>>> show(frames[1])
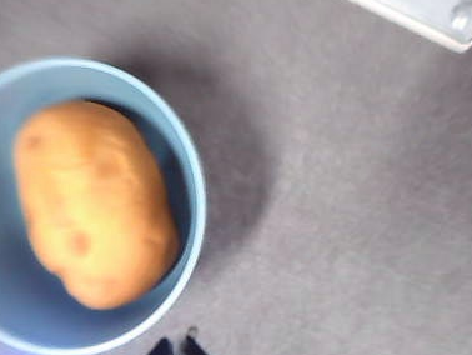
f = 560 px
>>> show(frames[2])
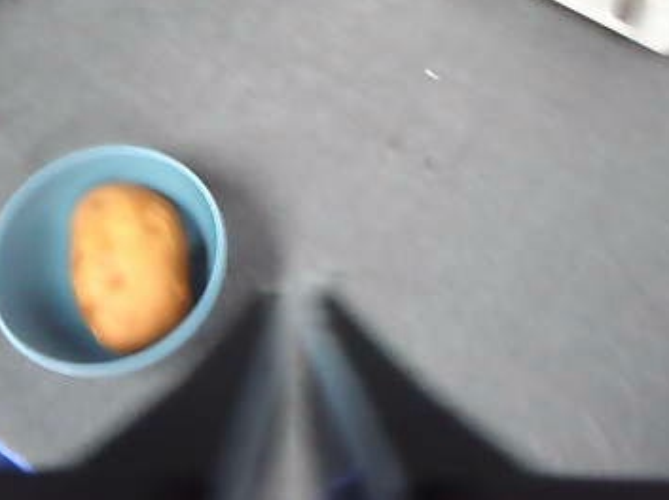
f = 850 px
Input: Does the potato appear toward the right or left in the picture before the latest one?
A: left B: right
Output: A
